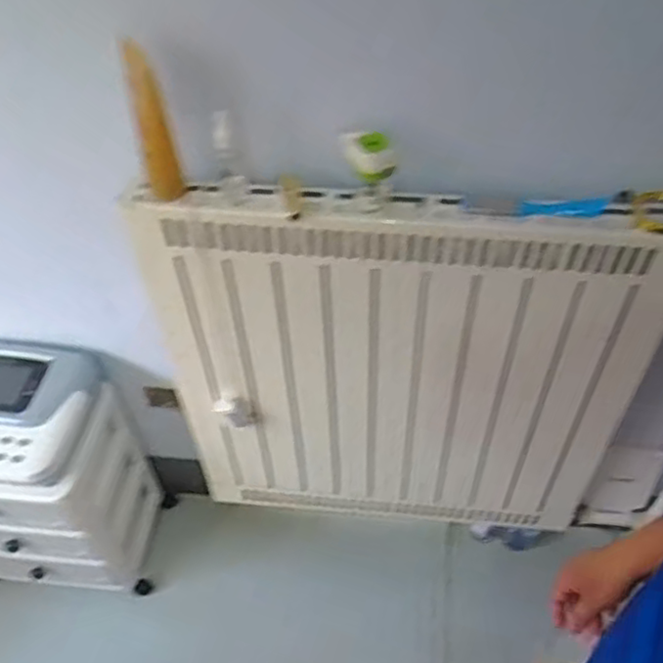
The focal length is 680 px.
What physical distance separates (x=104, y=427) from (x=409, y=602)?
742 mm

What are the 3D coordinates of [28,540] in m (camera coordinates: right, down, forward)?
(-0.566, 0.391, 1.247)

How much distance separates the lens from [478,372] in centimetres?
107.6

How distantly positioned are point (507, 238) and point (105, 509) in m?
0.92

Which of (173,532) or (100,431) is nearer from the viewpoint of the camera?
(100,431)

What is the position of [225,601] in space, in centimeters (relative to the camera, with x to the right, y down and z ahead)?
(-23.1, 58.8, 143.0)

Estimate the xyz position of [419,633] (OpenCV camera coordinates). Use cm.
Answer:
(18.8, 64.7, 139.7)

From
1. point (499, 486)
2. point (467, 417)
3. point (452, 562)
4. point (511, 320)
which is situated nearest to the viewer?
point (511, 320)

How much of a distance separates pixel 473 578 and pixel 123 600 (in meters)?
0.76

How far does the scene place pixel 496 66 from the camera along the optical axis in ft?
2.01

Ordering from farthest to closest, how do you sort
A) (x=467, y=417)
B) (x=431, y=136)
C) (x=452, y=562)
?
(x=452, y=562)
(x=467, y=417)
(x=431, y=136)

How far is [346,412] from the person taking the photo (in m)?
1.17

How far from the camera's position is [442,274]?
35.02 inches

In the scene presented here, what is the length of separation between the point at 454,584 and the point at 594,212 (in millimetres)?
919

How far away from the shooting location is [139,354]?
1291 millimetres

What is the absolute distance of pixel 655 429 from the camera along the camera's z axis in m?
1.22

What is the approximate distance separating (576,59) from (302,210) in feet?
1.18

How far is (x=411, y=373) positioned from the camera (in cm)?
108.4

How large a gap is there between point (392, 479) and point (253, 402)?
0.33 meters

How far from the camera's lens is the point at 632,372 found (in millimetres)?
1032

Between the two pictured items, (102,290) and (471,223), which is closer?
(471,223)

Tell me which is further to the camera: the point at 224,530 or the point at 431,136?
the point at 224,530

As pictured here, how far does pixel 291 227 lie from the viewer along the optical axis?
0.84 meters
